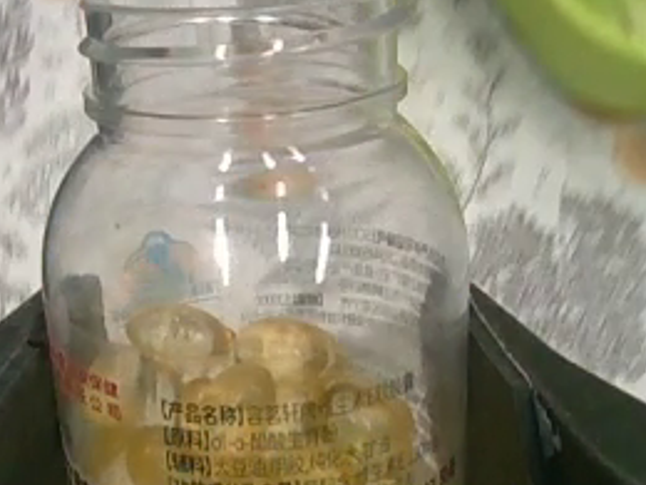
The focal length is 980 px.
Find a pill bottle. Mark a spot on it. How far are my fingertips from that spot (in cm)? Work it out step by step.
Where the fingertips would meet: at (270, 301), depth ≈ 14.9 cm
Pill bottle: at (254, 264), depth ≈ 10.2 cm
Ahead = object depth - fingertip depth = 10.2 - 14.9 = -4.7 cm
Right of the fingertips ≈ -0.1 cm
Down from the fingertips ≈ -1.0 cm
Straight-line distance = √(ahead² + right² + down²) = √((-4.7)² + (-0.1)² + (-1.0)²) = 4.8 cm
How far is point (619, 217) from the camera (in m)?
0.450
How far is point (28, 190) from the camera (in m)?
0.445
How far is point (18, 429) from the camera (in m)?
0.102
